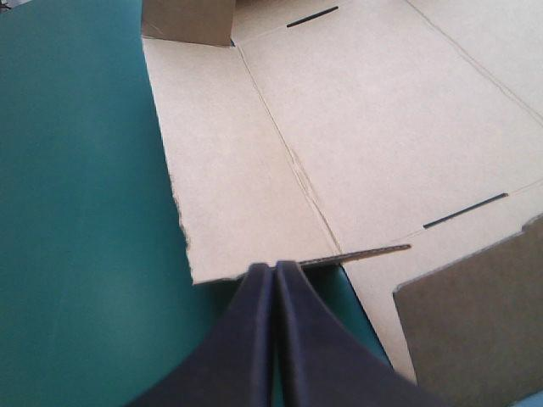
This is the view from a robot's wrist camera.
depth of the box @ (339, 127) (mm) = 349
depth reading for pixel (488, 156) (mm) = 302
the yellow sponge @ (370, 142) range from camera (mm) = Yellow sponge not found
